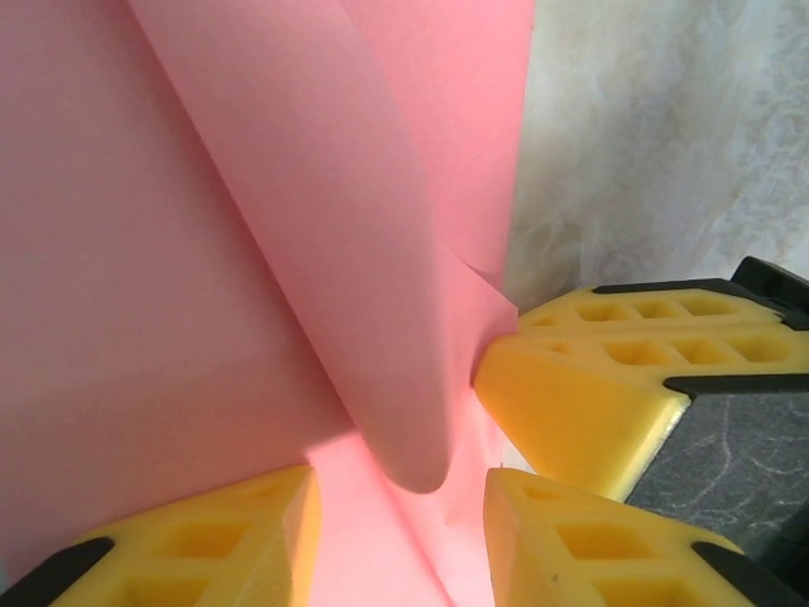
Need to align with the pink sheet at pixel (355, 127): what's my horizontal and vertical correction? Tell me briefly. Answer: Approximately 0.3 inches to the left and 2.5 inches up.
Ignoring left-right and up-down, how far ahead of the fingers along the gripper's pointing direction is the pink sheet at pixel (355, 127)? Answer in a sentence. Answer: The pink sheet at pixel (355, 127) is 0.2 inches ahead.
